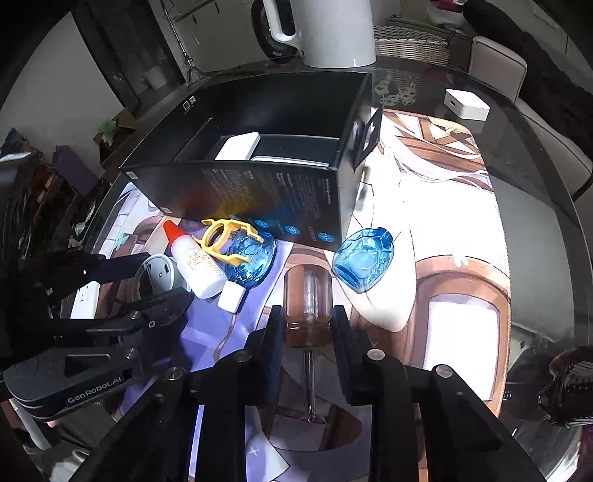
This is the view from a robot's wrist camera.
Input: Please compare the white adapter at 464,104 and the small white cube at 230,295 and say which is nearer to the camera.
Output: The small white cube.
Input: Depth of the spot at pixel 450,282 from the viewer?
Output: ~12.6 cm.
Input: From where this photo was taken, how far away is the screwdriver at 307,296?
Output: ~11.5 cm.
Input: What's the depth of the spot at pixel 348,283 in this frame?
Output: ~13.0 cm.
Input: How far is the spot at pixel 193,229 from me, looking through this camera?
Output: ~17.6 cm.
Input: Kindly provide the distance between the screwdriver at 307,296 and the white adapter at 464,104.
Output: ~29.4 cm.
Input: Depth reading at the printed mat at 463,230?
Output: ~13.9 cm.
Input: How much distance separates the camera from the spot at pixel 424,176?
Output: ~16.3 cm.
